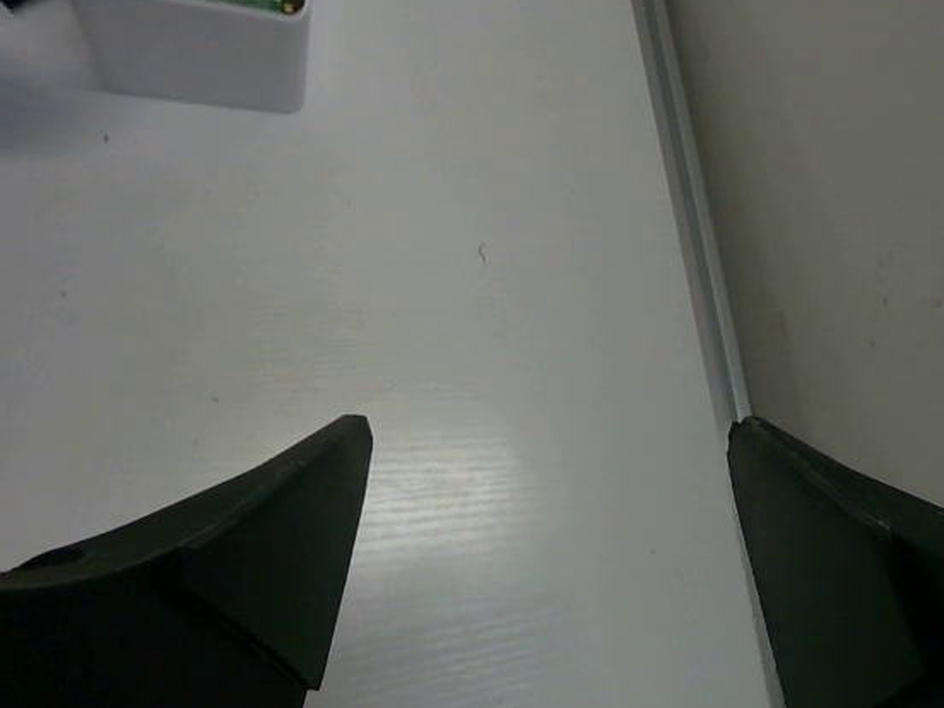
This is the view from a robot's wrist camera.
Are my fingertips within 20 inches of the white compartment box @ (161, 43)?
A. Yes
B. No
A. Yes
